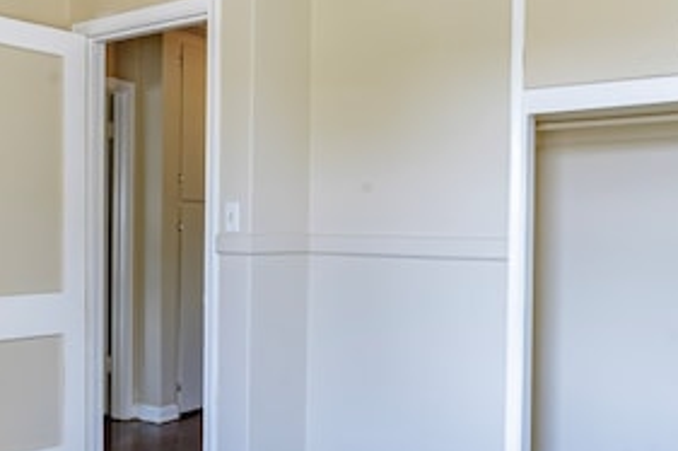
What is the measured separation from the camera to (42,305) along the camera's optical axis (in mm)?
3447

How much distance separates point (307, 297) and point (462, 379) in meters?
0.76

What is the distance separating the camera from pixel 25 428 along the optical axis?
339 cm

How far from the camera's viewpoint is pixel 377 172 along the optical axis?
3.25 m

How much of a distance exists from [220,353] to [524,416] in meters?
1.19

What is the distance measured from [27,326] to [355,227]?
58.4 inches

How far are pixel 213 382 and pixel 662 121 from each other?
206 centimetres

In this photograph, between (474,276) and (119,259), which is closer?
(474,276)

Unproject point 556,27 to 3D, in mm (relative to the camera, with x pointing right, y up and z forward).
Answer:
(753, 688, 2840)

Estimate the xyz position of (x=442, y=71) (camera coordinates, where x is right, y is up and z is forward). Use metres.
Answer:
(0.39, 0.59, 3.09)

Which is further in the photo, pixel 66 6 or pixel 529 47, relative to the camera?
pixel 66 6

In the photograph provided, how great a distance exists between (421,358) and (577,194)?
3.35 ft

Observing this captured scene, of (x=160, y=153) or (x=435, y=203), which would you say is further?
(x=160, y=153)

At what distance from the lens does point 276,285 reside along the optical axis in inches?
127

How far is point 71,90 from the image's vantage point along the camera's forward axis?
11.6 ft

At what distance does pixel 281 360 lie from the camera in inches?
128

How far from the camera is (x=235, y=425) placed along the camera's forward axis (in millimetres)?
3126

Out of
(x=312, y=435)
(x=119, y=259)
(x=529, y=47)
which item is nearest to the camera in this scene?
(x=529, y=47)

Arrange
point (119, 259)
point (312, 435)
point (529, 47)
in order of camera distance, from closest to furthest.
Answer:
point (529, 47)
point (312, 435)
point (119, 259)

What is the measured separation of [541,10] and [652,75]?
461 millimetres

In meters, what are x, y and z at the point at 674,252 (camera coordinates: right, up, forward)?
(1.35, -0.11, 3.28)

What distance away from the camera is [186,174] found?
5.23 metres

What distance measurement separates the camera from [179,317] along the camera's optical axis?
5.12 metres
